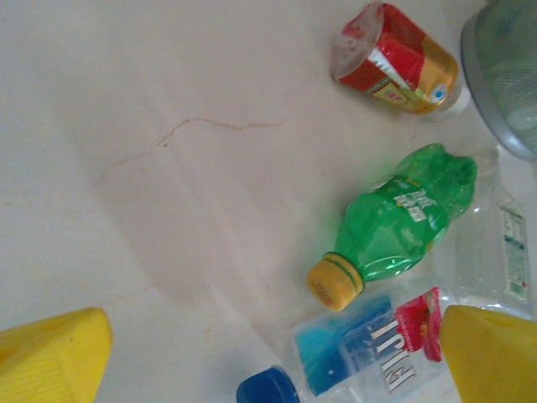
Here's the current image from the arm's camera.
Which image half, right or left, should the arm drop a lid in so it shares a side with the squashed red-and-gold bottle near 394,59? -> right
Suppose a sheet of paper hides the photo's right half. Would most of the squashed red-and-gold bottle near 394,59 be hidden? -> yes
